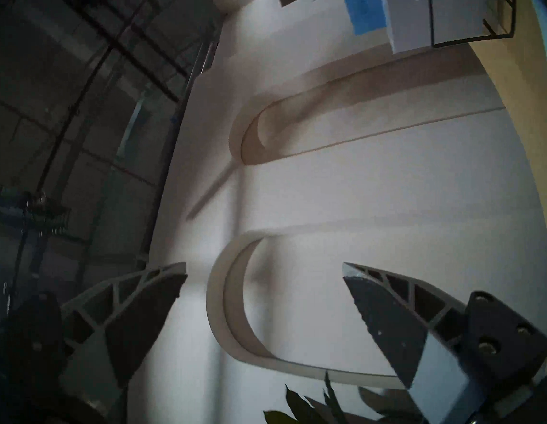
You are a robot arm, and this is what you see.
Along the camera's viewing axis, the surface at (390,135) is 1.3 m out.
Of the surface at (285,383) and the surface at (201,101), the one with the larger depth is the surface at (201,101).
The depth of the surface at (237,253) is 1.7 m.
